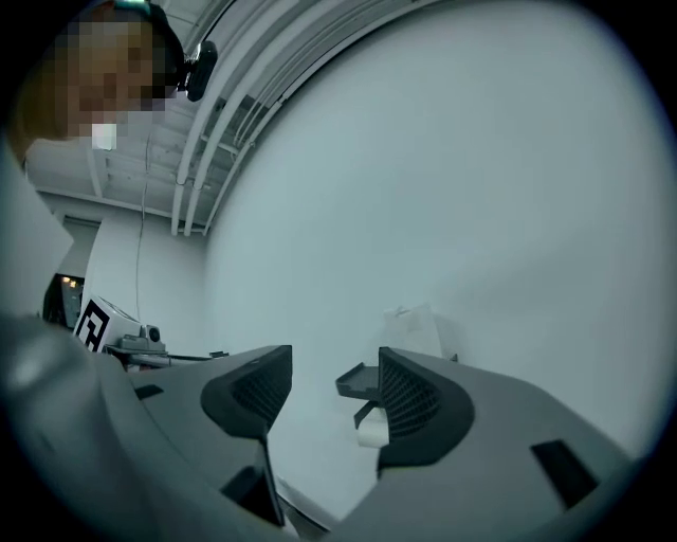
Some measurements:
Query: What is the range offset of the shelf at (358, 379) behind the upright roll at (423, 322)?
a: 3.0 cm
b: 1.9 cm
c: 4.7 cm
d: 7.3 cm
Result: c
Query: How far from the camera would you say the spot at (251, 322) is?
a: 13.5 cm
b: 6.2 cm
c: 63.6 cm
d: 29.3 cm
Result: c
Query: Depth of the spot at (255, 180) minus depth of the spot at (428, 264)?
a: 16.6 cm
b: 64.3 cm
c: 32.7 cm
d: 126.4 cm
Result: b
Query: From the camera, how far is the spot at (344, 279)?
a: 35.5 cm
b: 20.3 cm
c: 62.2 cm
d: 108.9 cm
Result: a
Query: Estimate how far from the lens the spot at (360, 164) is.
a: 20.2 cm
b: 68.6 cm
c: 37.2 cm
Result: c
